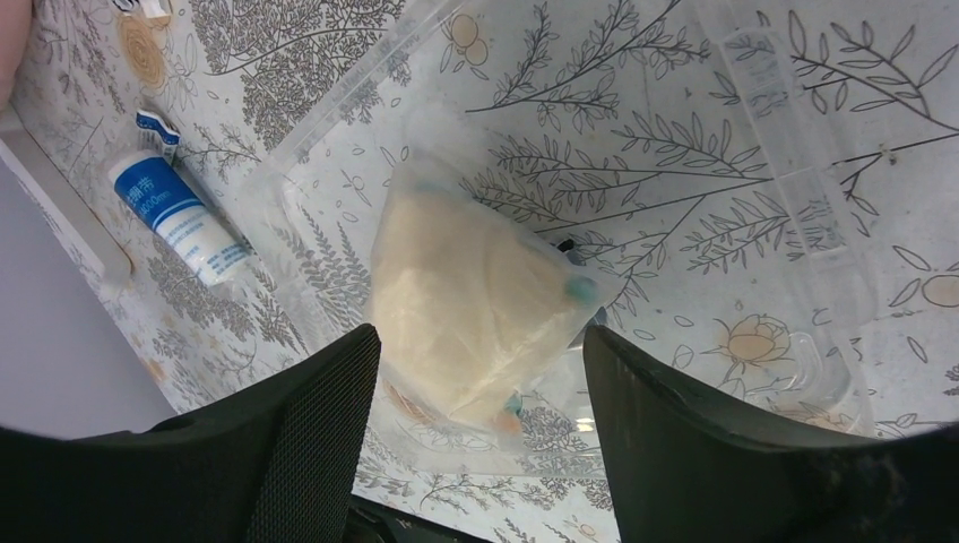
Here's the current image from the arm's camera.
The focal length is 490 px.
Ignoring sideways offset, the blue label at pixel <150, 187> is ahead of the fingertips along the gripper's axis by 0.129 metres.
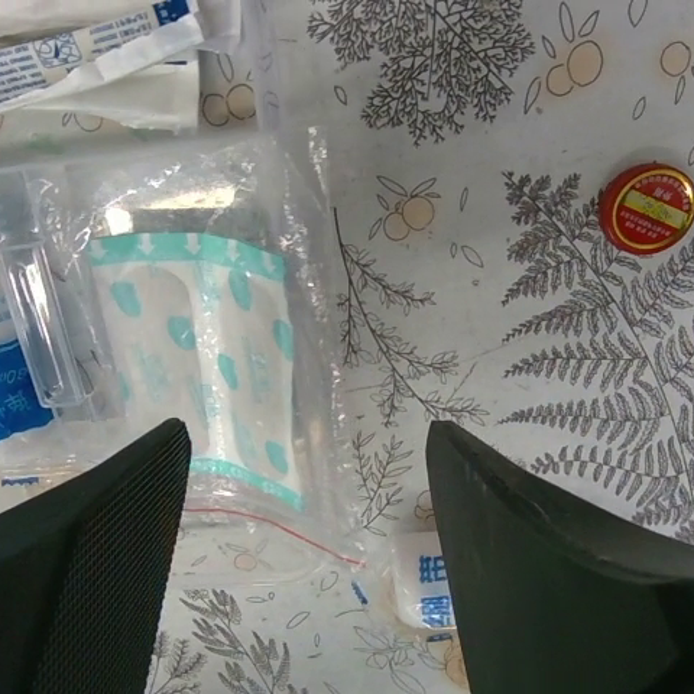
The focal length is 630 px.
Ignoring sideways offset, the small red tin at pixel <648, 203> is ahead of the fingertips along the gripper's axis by 0.065 metres.
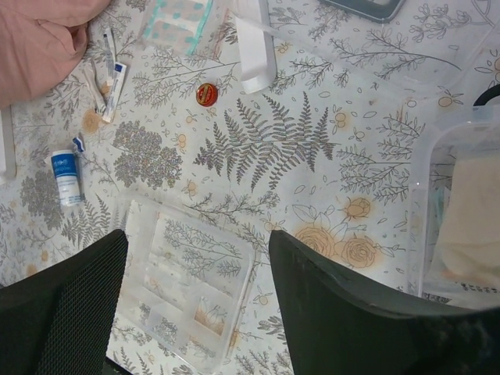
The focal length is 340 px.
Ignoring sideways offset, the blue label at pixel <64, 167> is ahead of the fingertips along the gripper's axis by 0.266 metres.
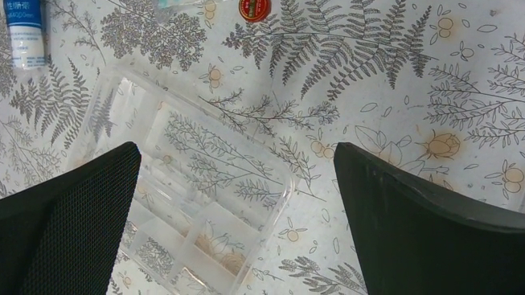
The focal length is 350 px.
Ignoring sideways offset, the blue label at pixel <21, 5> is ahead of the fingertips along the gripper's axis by 0.222 metres.
